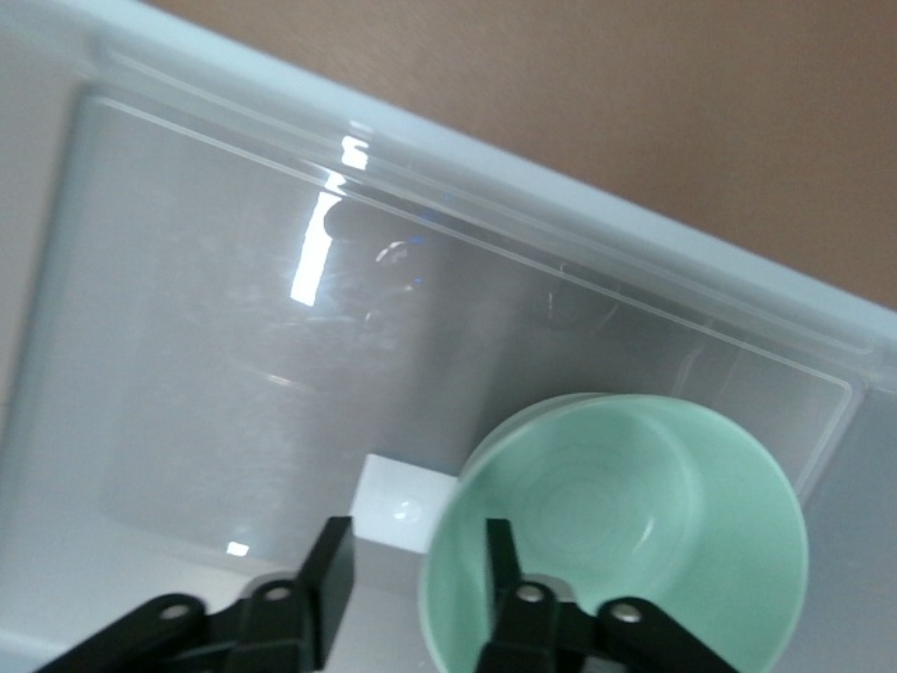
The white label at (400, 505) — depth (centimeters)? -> About 21.1 cm
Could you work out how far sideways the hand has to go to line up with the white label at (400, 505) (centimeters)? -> Left 1.0 cm
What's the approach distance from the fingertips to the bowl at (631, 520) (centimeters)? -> About 5.4 cm
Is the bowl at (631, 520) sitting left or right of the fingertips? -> Right
